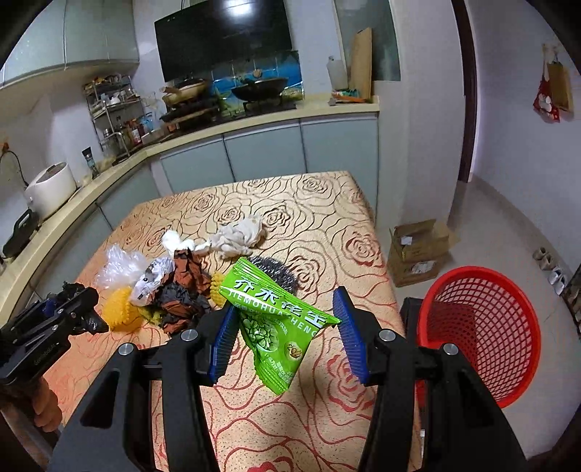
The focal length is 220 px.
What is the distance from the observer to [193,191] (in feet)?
1.869

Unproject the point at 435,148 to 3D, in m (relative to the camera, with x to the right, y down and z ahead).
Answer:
(0.607, -0.373, 0.723)

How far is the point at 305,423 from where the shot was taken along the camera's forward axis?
146 mm

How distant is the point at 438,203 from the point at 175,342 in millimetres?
1151

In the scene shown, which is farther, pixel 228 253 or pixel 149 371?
pixel 228 253

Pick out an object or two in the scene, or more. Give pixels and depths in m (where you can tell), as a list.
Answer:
- green snack packet [276, 327]: 0.099 m
- cardboard box [418, 247]: 0.882 m
- red mesh basket [479, 327]

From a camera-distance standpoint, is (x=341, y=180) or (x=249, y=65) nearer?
(x=341, y=180)

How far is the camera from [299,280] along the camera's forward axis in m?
0.282

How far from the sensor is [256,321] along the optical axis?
0.341 feet

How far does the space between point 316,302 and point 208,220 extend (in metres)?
0.291

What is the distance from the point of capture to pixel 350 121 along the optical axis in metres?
0.915

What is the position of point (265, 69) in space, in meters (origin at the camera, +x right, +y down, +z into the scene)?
(-0.154, -1.114, 1.156)

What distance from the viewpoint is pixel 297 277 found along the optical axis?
0.288 meters

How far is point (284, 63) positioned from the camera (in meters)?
1.135

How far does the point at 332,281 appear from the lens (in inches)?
10.70

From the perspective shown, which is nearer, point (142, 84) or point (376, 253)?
point (376, 253)

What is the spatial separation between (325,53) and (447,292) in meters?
1.545

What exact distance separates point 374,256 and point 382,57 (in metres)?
0.935
